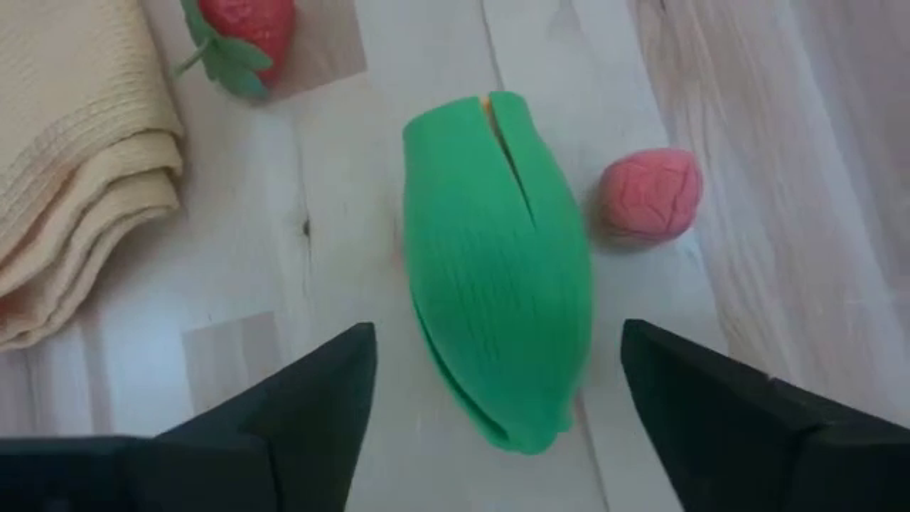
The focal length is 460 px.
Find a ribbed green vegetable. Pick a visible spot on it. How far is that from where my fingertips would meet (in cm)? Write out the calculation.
Where the fingertips would meet: at (502, 337), depth ≈ 10.9 cm
Ribbed green vegetable: at (494, 228), depth ≈ 10.4 cm
Ahead = object depth − fingertip depth = 10.4 − 10.9 = -0.5 cm
Right of the fingertips ≈ -0.2 cm
Down from the fingertips ≈ -2.5 cm
Distance = √(ahead² + right² + down²) = √((-0.5)² + (-0.2)² + (-2.5)²) = 2.6 cm
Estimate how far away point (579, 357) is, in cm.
11.0
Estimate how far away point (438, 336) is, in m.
0.116
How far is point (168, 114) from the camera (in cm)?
16.1
